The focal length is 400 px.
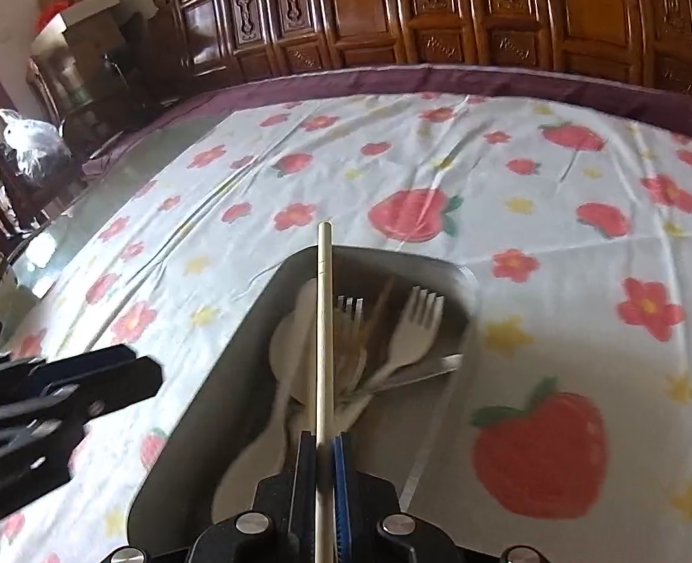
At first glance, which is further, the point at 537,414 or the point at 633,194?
the point at 633,194

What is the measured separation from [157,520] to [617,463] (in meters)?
0.247

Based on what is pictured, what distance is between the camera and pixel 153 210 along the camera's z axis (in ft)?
1.641

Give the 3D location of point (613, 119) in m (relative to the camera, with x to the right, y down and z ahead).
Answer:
(0.359, -0.236, 0.423)

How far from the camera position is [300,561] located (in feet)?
0.195

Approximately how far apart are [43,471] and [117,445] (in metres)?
0.197

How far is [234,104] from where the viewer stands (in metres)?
1.189

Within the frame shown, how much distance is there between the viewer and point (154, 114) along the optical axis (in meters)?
1.480

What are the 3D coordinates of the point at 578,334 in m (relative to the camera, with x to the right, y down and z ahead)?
(0.150, 0.028, 0.225)

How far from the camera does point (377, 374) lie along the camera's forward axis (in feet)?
0.754

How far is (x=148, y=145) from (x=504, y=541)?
0.900 meters

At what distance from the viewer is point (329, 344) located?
144 millimetres

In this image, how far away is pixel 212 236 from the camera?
403mm

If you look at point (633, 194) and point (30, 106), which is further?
point (30, 106)

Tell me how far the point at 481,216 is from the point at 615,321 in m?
0.144

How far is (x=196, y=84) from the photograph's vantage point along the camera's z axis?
1.537 metres

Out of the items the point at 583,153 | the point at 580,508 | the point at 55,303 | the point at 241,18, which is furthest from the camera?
the point at 241,18

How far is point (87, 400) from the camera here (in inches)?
4.66

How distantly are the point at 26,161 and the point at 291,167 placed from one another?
162.6 cm

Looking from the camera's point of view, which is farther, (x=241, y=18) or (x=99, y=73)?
(x=99, y=73)

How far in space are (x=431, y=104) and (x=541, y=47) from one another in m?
0.694

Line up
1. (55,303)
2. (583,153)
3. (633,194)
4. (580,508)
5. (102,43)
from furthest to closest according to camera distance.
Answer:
(102,43)
(55,303)
(583,153)
(633,194)
(580,508)

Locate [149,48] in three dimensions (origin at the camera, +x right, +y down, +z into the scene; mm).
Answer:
(-892, -1157, 1509)
